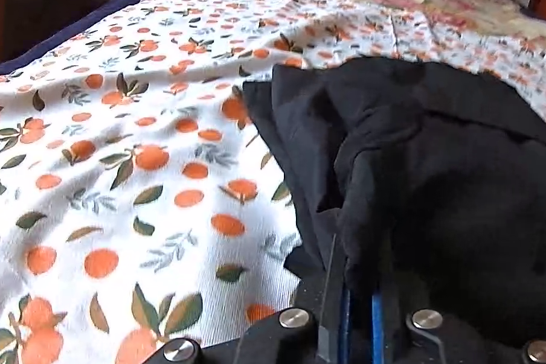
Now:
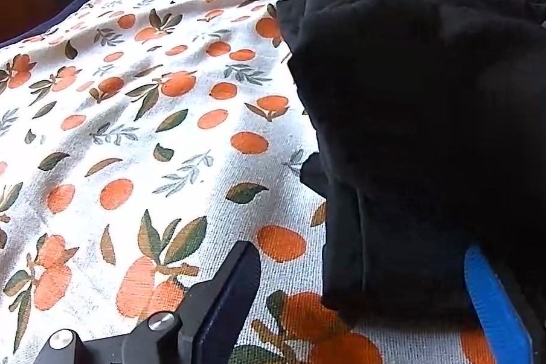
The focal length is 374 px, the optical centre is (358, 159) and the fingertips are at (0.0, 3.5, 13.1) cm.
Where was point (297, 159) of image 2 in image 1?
[271, 243]
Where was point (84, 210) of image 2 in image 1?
[68, 275]
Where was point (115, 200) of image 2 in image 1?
[100, 269]
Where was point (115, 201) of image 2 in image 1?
[101, 270]
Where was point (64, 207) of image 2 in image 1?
[46, 270]
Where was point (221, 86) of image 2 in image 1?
[193, 166]
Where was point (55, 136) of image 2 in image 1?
[30, 194]
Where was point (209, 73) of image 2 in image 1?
[180, 150]
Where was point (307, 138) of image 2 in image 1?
[276, 223]
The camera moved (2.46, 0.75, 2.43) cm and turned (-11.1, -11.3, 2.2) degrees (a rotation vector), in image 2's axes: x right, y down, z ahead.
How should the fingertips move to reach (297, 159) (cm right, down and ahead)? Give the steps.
In image 1: (271, 243)
Lens distortion: small
Corrected for the turn = (271, 243) rotated by (11.1, 11.3, -2.2) degrees = (349, 170)
Shift in x = 349 - 297 = 52 px
Pixels from centre = 349 - 358 = -9 px
Depth = (focal length · move right - pixels from centre · move ahead) / shift = (374 · 2.46 - (-9) · 2.43) / 52 = (920.04 - (-21.87)) / 52 = 941.91 / 52 = 18.1 cm
Right of the camera = (x - centre x) · depth / focal length = (297 - 358) · 18.1 / 374 = -3.0 cm
Down from the camera = (y - centre y) · depth / focal length = (159 - 159) · 18.1 / 374 = 0.0 cm
From the fingertips = (right, down, depth) - fingertips = (-3.0, 0.0, 18.1) - (0.0, 3.5, 13.1) = (-3.0, -3.5, 5.0) cm
If I closed now, would that point be between the fingertips? no
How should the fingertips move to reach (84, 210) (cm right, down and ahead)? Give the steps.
In image 1: (68, 275)
Lens distortion: noticeable, but triangulation still works here
Corrected for the turn = (68, 275) rotated by (11.1, 11.3, -2.2) degrees = (182, 198)
Shift in x = 182 - 84 = 98 px
Pixels from centre = 182 - 358 = -176 px
Depth = (focal length · move right - pixels from centre · move ahead) / shift = (374 · 2.46 - (-176) · 2.43) / 98 = (920.04 - (-427.68)) / 98 = 1347.72 / 98 = 13.8 cm
Right of the camera ≈ -12.8 cm
Down from the camera ≈ 2.4 cm
From the fingertips = (right, down, depth) - fingertips = (-12.8, 2.4, 13.8) - (0.0, 3.5, 13.1) = (-12.8, -1.1, 0.7) cm
If I closed now, would that point be between the fingertips? no
